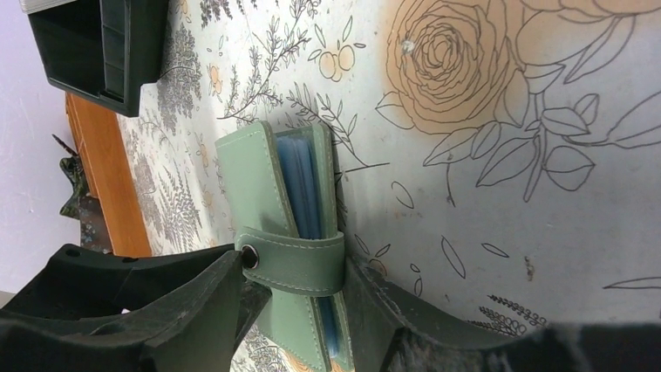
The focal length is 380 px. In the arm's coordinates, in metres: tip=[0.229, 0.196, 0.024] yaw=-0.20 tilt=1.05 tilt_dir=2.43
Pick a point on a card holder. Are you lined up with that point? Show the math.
Card holder: pixel (300, 262)
Where the gripper would land, going straight down: (292, 260)
Gap right in the picture: about 0.007 m
Gap up in the picture: about 0.004 m
Picture right, in the arm's axes = (cos(yaw), sin(yaw)) = (cos(-0.20), sin(-0.20)) = (0.980, -0.199)
Picture up, in the arm's axes = (-sin(yaw), cos(yaw)) = (0.199, 0.980)
Move = gap right * picture right + gap up * picture up = 0.007 * (0.980, -0.199) + 0.004 * (0.199, 0.980) = (0.008, 0.003) m
Goal = tip + move = (0.229, 0.196) + (0.008, 0.003) = (0.237, 0.199) m
Length of the move = sqrt(0.008^2 + 0.003^2) = 0.009 m
Lined up (within 0.02 m)? 0.009 < 0.02, so yes
